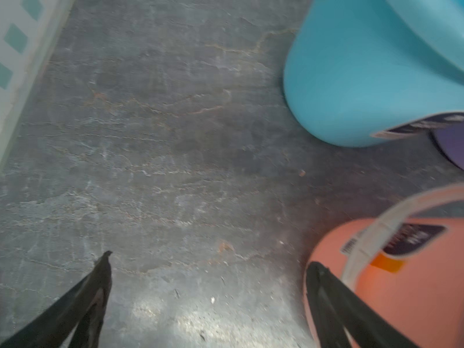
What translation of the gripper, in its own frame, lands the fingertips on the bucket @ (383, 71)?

Right 131 mm, up 83 mm, forward 97 mm

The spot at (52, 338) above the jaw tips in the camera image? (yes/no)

No

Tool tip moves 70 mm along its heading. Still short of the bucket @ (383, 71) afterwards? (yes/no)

Yes

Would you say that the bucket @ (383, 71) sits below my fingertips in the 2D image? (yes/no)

No

